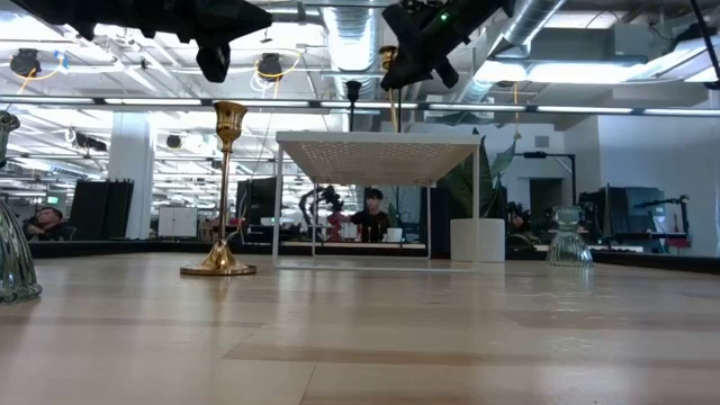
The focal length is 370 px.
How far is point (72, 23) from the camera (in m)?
0.396
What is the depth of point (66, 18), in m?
0.388
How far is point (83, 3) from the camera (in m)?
0.391
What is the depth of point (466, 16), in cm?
51.8
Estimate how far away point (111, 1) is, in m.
0.390
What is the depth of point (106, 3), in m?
0.391
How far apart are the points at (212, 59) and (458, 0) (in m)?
0.348
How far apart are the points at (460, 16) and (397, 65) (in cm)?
11.3
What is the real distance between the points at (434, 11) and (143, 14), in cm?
38.4
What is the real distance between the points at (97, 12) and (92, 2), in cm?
1.3
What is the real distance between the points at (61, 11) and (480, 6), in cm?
50.3
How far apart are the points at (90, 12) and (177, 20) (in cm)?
8.9
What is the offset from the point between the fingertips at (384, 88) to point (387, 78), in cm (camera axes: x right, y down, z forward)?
0.5, -1.3, -1.2
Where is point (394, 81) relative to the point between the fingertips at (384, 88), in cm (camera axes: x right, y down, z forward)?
1.5, -0.4, -2.2
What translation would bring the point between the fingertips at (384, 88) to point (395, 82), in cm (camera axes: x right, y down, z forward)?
1.7, -0.2, -2.1
